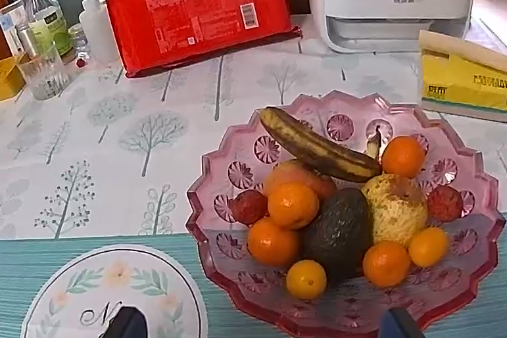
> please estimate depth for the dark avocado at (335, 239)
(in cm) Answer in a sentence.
The camera is separated from the dark avocado at (335, 239) by 31.3 centimeters.
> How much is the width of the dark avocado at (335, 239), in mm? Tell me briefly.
In reality, the dark avocado at (335, 239) is 48 millimeters wide.
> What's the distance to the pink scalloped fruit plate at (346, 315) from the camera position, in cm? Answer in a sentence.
The z-distance from the camera to the pink scalloped fruit plate at (346, 315) is 29.3 centimeters.
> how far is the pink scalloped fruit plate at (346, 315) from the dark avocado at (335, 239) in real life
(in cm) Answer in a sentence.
Measured point to point, the dark avocado at (335, 239) and the pink scalloped fruit plate at (346, 315) are 6.1 centimeters apart.
